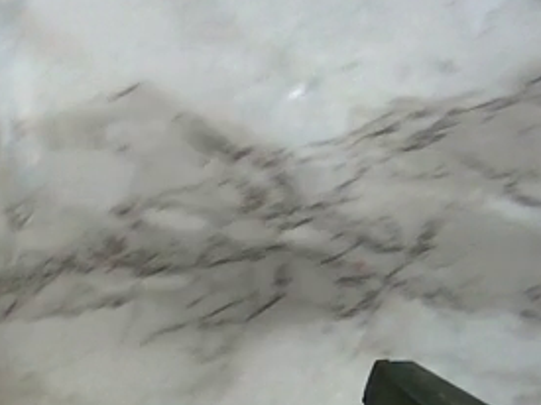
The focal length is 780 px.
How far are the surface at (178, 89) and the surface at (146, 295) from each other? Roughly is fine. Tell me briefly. Around 58 mm.
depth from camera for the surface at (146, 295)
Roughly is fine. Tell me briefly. The depth is 218 mm.
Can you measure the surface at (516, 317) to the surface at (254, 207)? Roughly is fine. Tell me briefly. Straight line: 81 mm.
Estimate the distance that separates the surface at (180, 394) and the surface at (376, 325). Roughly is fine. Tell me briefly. That's roughly 60 mm.
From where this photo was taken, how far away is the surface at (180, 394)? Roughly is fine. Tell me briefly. 221 mm.
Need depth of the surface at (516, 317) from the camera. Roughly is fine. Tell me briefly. It's about 228 mm away.
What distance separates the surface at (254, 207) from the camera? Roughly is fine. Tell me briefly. 218 mm or so.
